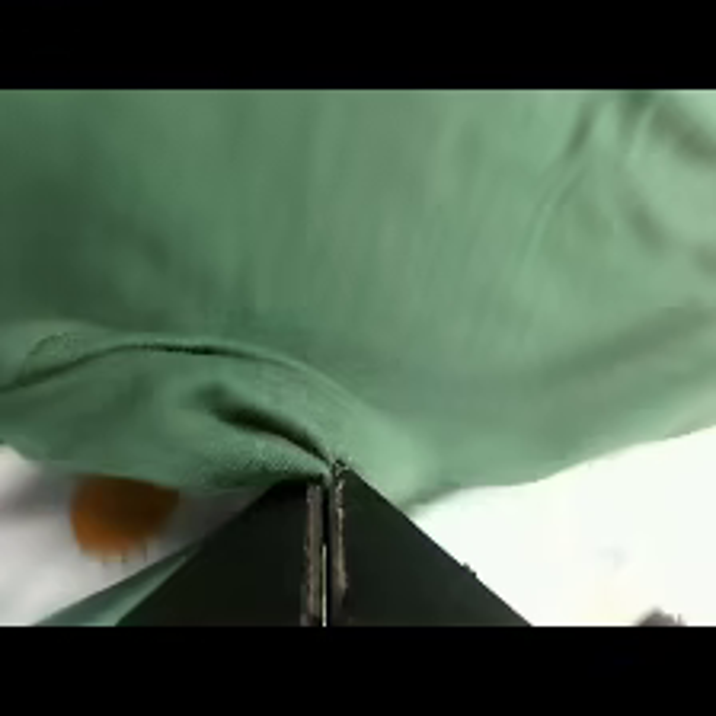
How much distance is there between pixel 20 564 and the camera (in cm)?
23.3

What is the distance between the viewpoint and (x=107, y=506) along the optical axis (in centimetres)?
24.8

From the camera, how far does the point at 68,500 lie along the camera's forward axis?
23.7 cm

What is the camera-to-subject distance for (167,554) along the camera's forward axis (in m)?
0.271

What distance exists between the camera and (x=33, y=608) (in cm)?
24.0

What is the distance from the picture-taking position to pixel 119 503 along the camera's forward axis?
25.1cm
